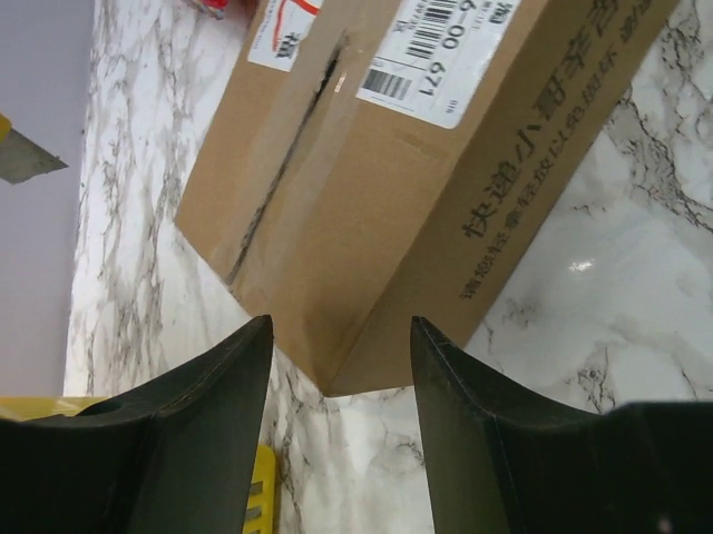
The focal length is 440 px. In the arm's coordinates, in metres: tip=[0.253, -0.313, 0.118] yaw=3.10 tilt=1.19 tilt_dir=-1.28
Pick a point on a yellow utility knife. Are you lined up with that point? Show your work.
Yellow utility knife: pixel (26, 160)
Spot straight below the gripper: (350, 328)
Gap right in the picture ~ -0.083 m
Gap up in the picture ~ 0.059 m
Picture right, in the arm's axes = (cos(yaw), sin(yaw)) = (cos(3.10), sin(3.10)) = (-0.999, 0.042)
Picture up, in the arm's axes = (-sin(yaw), cos(yaw)) = (-0.042, -0.999)
Move = gap right * picture right + gap up * picture up = -0.083 * (-0.999, 0.042) + 0.059 * (-0.042, -0.999) = (0.080, -0.062) m
Goal = tip + move = (0.253, -0.313) + (0.080, -0.062) = (0.333, -0.375) m
Distance to move = sqrt(0.080**2 + (-0.062)**2) = 0.101 m
Lined up (within 0.02 m)? 0.101 >= 0.02, so no
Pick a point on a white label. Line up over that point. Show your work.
White label: pixel (437, 50)
Spot straight below the gripper: (350, 328)
Gap right in the picture ~ 0.039 m
Gap up in the picture ~ 0.091 m
Picture right, in the arm's axes = (cos(yaw), sin(yaw)) = (cos(3.10), sin(3.10)) = (-0.999, 0.042)
Picture up, in the arm's axes = (-sin(yaw), cos(yaw)) = (-0.042, -0.999)
Move = gap right * picture right + gap up * picture up = 0.039 * (-0.999, 0.042) + 0.091 * (-0.042, -0.999) = (-0.043, -0.089) m
Goal = tip + move = (0.253, -0.313) + (-0.043, -0.089) = (0.210, -0.402) m
Distance to move = sqrt((-0.043)**2 + (-0.089)**2) = 0.099 m
Lined up already (within 0.02 m)? 0.099 >= 0.02, so no
